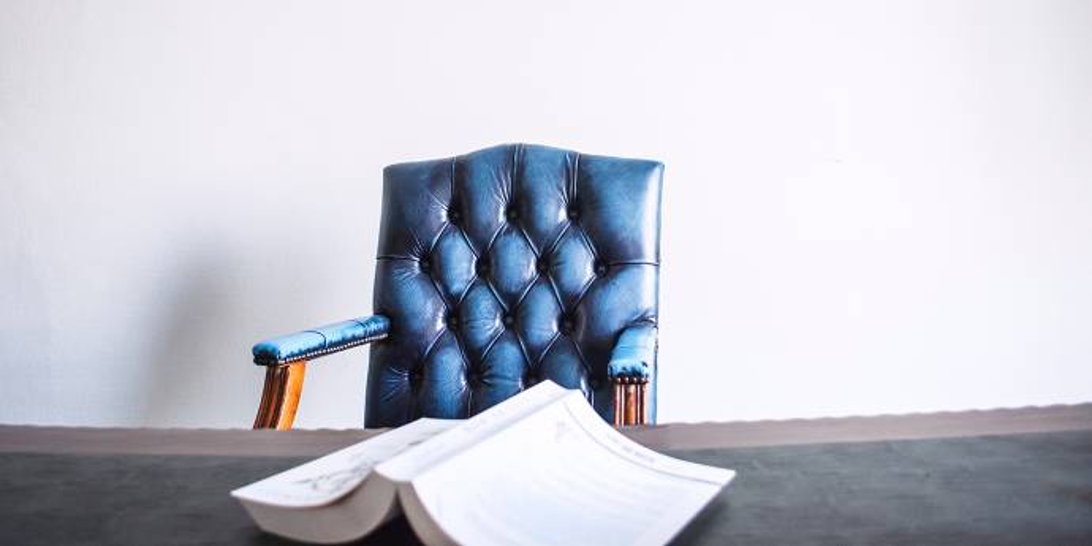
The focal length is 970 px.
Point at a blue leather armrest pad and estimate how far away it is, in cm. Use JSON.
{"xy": [322, 341], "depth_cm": 158.9}
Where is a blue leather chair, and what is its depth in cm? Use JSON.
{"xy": [500, 290], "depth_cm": 180.1}
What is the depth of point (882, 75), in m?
2.329
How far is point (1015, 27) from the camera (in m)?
2.367
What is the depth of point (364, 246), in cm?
230.4
